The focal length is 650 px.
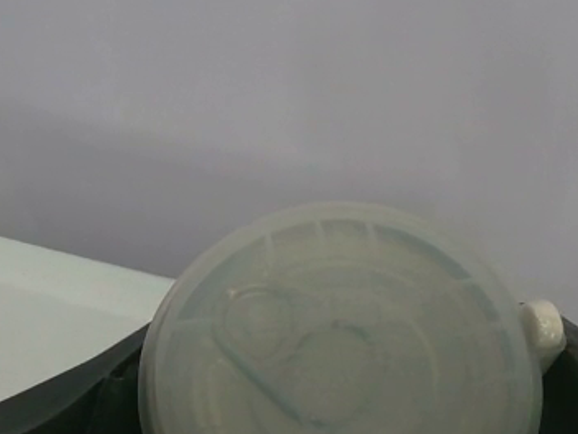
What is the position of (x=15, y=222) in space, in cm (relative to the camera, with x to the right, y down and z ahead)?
(-23.4, 0.5, 58.3)

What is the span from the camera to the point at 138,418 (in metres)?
0.10

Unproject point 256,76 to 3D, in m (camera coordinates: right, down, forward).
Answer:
(-0.017, -0.080, 0.374)

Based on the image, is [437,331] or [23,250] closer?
[437,331]

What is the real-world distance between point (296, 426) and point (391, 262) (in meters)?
0.03

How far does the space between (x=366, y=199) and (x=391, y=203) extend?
0.66 inches

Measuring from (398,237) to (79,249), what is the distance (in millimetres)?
529

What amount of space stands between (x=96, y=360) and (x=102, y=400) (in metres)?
0.02

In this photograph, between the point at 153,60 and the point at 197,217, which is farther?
the point at 197,217

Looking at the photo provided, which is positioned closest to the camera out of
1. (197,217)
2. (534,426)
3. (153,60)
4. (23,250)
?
(534,426)

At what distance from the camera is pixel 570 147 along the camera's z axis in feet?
1.15

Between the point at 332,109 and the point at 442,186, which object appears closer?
the point at 332,109

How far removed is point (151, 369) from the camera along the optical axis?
0.10 m

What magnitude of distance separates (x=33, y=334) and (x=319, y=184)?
22.2cm

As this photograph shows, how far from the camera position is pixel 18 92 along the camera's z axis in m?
0.44

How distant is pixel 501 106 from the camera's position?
1.119ft

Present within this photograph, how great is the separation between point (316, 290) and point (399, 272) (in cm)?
1.3

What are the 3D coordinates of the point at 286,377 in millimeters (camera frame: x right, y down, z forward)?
(0, 23, 94)

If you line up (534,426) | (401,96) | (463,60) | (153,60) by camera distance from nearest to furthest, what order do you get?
(534,426) → (463,60) → (401,96) → (153,60)

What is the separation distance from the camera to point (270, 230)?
103mm

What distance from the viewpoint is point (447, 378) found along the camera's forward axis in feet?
0.30

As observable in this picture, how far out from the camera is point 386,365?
9.4cm

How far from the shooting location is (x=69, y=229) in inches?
22.39
